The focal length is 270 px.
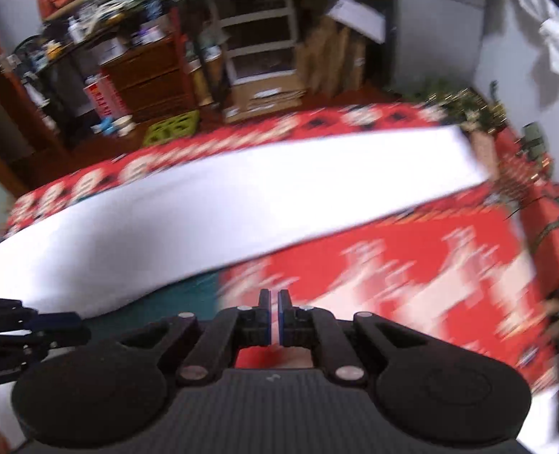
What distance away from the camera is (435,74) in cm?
104.8

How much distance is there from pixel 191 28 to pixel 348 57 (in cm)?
76.8

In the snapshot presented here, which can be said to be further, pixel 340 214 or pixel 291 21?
pixel 291 21

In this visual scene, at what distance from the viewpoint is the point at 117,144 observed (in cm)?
140.4

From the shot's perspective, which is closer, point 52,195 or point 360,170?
point 360,170

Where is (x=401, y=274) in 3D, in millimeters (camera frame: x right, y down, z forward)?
(121, 47, 241)

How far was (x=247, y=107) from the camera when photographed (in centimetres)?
128.2

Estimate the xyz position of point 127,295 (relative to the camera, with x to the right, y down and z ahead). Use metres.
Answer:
(-0.176, 0.079, 0.265)

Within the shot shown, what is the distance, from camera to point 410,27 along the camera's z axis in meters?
0.85

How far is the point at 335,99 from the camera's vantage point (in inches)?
49.30

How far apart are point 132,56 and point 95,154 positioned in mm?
705

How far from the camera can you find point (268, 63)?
1.41 meters

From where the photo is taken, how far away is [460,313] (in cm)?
20.8

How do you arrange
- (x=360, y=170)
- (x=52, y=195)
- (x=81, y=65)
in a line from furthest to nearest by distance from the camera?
(x=81, y=65), (x=52, y=195), (x=360, y=170)

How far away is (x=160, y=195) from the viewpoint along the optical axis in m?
0.34

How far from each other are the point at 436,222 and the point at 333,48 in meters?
1.18

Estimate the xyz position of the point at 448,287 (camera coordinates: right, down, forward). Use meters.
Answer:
(0.171, 0.060, 0.225)

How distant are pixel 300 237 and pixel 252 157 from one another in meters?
0.13

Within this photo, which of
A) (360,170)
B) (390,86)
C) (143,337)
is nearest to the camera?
(143,337)

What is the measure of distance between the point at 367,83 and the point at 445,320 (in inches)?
57.73

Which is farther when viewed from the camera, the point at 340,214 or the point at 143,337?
the point at 340,214

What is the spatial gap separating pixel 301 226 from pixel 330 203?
4.2cm

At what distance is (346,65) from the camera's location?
1142mm
